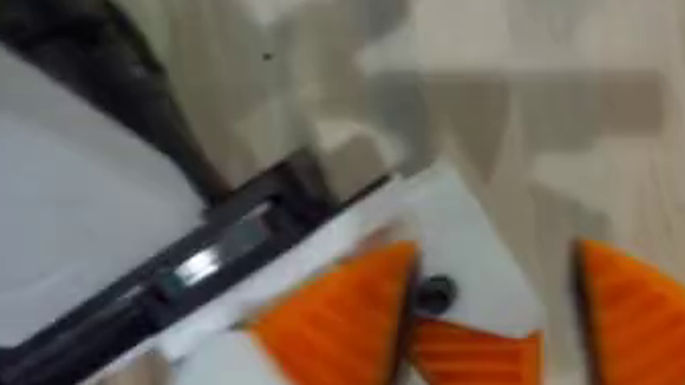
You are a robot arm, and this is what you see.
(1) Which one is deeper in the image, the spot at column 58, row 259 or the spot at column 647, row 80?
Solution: The spot at column 647, row 80
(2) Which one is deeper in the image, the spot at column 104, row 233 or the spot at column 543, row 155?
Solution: The spot at column 543, row 155
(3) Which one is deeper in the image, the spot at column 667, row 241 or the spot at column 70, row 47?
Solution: The spot at column 667, row 241
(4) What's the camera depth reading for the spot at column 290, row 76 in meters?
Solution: ~0.381 m
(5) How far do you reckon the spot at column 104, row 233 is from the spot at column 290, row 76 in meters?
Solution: ~0.213 m
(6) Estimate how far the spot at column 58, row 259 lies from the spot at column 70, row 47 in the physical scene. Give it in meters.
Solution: ~0.061 m
